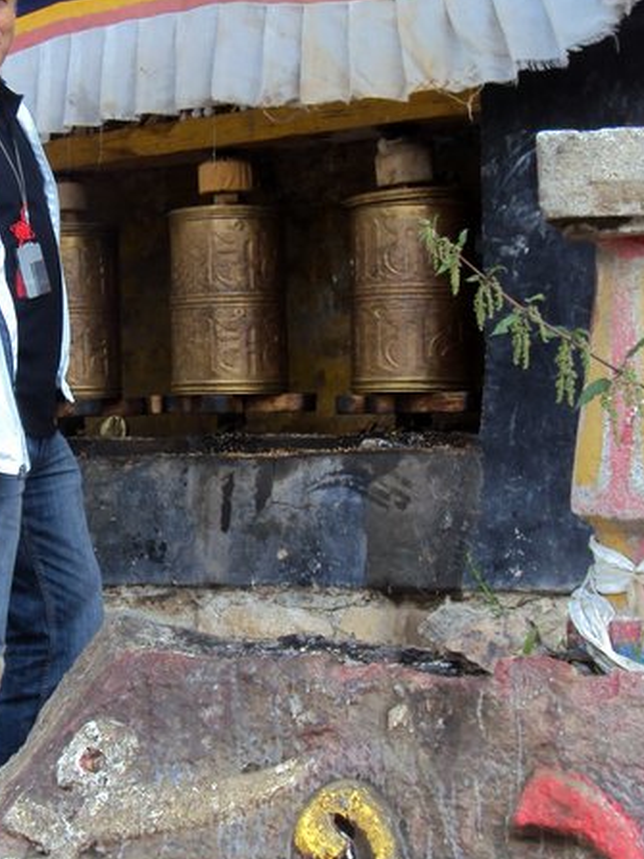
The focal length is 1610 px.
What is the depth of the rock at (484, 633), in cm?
335.8
